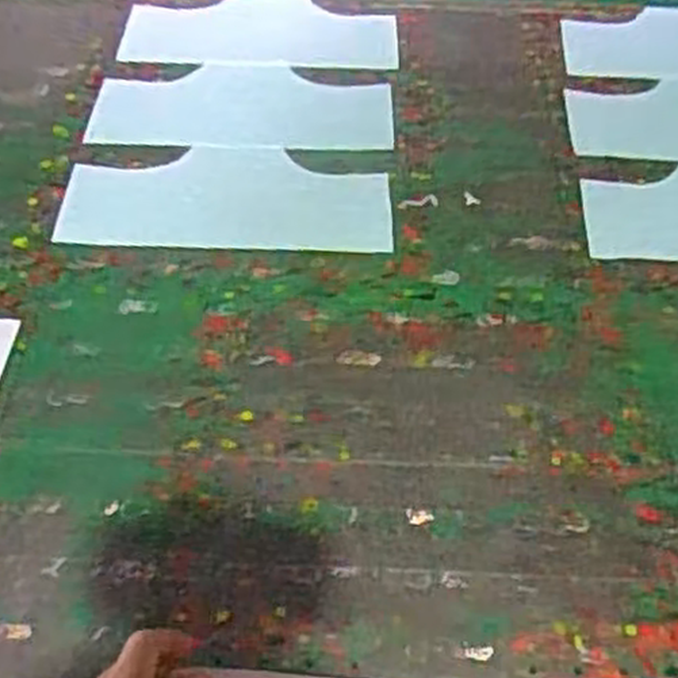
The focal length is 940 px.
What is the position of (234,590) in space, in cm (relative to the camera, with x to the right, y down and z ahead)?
(-7.1, 17.0, 62.3)

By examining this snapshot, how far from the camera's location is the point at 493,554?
2.133 feet

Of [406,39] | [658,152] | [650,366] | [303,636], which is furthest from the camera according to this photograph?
[406,39]

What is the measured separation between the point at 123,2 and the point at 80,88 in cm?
18.3

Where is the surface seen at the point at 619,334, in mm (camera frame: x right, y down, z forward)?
(237, -3, 797)

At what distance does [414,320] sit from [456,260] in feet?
0.28

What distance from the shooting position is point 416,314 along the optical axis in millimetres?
812

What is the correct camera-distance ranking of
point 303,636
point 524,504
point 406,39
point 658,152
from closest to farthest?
point 303,636, point 524,504, point 658,152, point 406,39

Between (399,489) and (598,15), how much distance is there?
740 mm

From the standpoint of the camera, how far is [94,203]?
2.983 feet

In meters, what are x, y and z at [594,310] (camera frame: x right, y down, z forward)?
(0.221, -0.024, 0.816)

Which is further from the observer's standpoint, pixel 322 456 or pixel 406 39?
pixel 406 39

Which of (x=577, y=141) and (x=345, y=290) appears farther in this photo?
(x=577, y=141)

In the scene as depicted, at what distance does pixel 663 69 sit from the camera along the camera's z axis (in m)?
1.07

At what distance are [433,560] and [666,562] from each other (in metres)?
0.16

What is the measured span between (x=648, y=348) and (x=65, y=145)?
60.4 cm

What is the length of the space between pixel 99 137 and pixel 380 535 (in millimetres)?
545

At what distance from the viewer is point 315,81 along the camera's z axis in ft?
3.43

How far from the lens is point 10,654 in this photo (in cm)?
59.1

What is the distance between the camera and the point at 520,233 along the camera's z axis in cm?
88.6

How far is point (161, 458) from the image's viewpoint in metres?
0.70

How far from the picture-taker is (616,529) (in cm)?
66.4

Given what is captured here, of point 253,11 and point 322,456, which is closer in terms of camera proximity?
point 322,456
